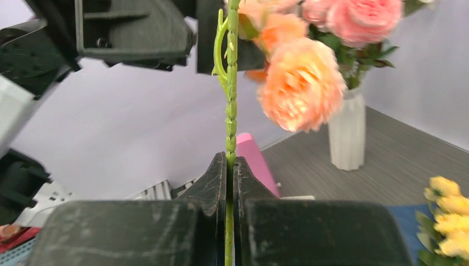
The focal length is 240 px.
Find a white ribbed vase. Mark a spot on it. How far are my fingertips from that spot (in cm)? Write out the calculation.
Where the fingertips would meet: at (230, 160), depth ≈ 14.9 cm
White ribbed vase: at (347, 133), depth ≈ 56.1 cm
Ahead = object depth − fingertip depth = 56.1 − 14.9 = 41.2 cm
Right of the fingertips ≈ 26.6 cm
Down from the fingertips ≈ -1.8 cm
Distance = √(ahead² + right² + down²) = √(41.2² + 26.6² + (-1.8)²) = 49.1 cm
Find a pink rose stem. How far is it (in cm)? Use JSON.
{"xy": [231, 83], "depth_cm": 12.5}
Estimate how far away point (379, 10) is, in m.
0.26
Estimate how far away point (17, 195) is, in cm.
34.3
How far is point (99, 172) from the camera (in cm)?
71.3
